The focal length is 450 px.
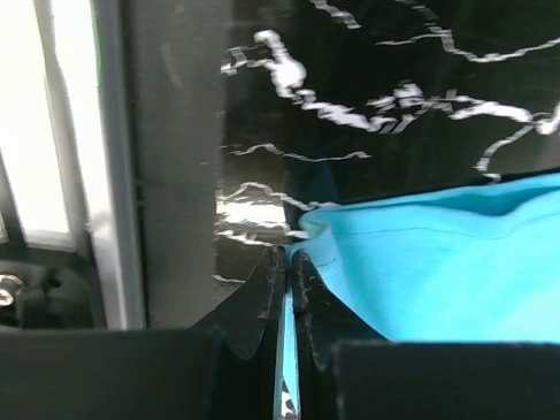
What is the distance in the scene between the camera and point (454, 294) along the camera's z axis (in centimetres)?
19.3

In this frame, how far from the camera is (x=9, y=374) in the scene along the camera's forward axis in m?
0.033

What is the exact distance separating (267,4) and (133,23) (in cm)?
5.2

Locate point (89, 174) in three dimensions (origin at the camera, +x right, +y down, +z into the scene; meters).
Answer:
(-0.074, -0.014, 0.176)

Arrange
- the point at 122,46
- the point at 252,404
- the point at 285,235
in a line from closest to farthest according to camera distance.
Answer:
the point at 252,404 < the point at 122,46 < the point at 285,235

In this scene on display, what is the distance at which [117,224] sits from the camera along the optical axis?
0.192 m

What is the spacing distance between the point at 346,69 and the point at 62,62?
0.094 m

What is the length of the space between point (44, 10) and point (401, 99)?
4.61 inches

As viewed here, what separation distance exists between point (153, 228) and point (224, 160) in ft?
0.217

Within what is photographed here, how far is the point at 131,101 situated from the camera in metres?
0.176

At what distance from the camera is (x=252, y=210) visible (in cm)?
18.1

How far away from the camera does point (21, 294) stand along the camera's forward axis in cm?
20.9

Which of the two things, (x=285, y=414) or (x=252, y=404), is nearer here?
(x=252, y=404)

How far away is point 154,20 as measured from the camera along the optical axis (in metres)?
0.155

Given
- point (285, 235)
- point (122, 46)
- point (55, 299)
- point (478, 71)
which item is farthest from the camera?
point (55, 299)

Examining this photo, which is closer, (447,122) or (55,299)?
(447,122)

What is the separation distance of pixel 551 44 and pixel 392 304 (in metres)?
0.118

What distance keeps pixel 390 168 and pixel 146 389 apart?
0.145 m

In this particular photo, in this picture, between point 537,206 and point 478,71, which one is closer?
point 478,71

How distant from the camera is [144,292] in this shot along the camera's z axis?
0.241m

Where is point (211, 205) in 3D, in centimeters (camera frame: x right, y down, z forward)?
(-3.1, -0.2, 20.1)

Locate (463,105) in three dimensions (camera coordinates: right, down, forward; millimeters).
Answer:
(62, -35, 148)

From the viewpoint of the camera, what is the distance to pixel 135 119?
180mm
